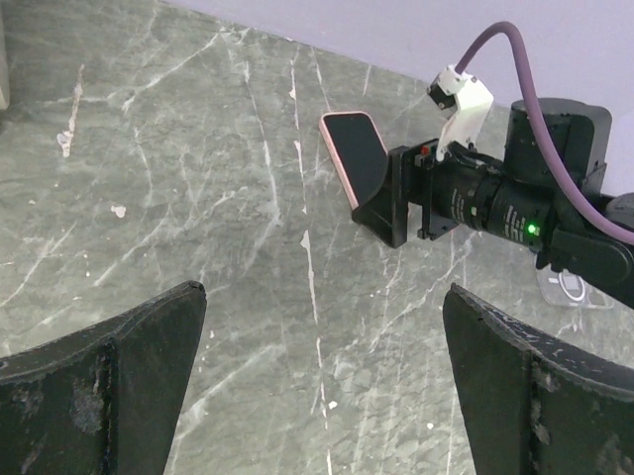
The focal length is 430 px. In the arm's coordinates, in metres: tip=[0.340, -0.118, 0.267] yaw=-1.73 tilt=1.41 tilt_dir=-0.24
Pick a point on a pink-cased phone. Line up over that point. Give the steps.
Pink-cased phone: at (352, 138)
Spot straight below the gripper: (188, 391)
Gap right in the picture ≈ 0.136 m
Gap up in the picture ≈ 0.306 m
Picture right, in the arm's axes = (cos(yaw), sin(yaw)) = (cos(-1.73), sin(-1.73)) = (-0.159, -0.987)
Picture up, in the arm's axes = (-sin(yaw), cos(yaw)) = (0.987, -0.159)
Move = gap right * picture right + gap up * picture up = 0.136 * (-0.159, -0.987) + 0.306 * (0.987, -0.159) = (0.280, -0.183) m
New position = tip + move = (0.340, -0.118) + (0.280, -0.183) = (0.620, -0.301) m
Distance to move = sqrt(0.280^2 + (-0.183)^2) = 0.334 m
Already lined up (within 0.02 m)? 0.334 >= 0.02, so no
